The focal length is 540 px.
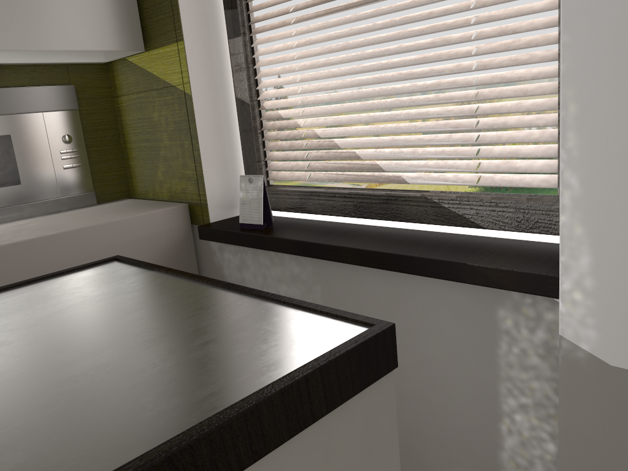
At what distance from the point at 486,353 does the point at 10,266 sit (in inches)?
52.1

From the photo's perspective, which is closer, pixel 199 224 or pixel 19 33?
pixel 19 33

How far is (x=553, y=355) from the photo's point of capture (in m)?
1.15

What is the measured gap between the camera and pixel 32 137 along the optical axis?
6.54ft

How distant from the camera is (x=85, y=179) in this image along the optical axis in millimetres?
2146

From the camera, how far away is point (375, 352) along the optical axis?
581mm

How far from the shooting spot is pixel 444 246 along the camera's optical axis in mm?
1330

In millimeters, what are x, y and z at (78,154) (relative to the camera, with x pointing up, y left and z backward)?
(314, 917, -2115)

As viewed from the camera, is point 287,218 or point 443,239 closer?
point 443,239

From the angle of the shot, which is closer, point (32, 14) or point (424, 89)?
point (424, 89)

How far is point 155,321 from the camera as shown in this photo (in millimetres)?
696

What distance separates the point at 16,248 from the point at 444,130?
1.25 metres

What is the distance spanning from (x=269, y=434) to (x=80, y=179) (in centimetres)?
191

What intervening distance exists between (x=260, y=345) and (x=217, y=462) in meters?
0.16

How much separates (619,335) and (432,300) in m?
0.46

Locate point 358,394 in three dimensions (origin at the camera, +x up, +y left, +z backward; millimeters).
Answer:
(-168, -47, -575)

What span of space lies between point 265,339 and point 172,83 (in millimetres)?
1502

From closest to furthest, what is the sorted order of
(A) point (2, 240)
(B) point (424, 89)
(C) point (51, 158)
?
(B) point (424, 89) < (A) point (2, 240) < (C) point (51, 158)

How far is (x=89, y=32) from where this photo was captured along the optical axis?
1793mm

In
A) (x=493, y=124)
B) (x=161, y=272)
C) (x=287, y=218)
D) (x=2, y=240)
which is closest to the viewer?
(x=161, y=272)

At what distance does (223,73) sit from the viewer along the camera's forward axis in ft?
6.29

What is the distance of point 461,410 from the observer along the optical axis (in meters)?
1.35

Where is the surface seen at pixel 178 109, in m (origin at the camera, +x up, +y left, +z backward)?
(0.44, 0.47, -1.90)
